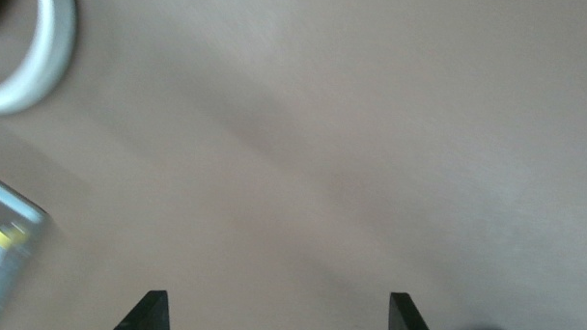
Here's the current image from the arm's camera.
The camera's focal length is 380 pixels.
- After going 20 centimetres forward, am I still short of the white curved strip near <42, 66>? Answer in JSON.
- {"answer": false}
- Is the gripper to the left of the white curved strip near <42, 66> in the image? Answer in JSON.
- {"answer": false}
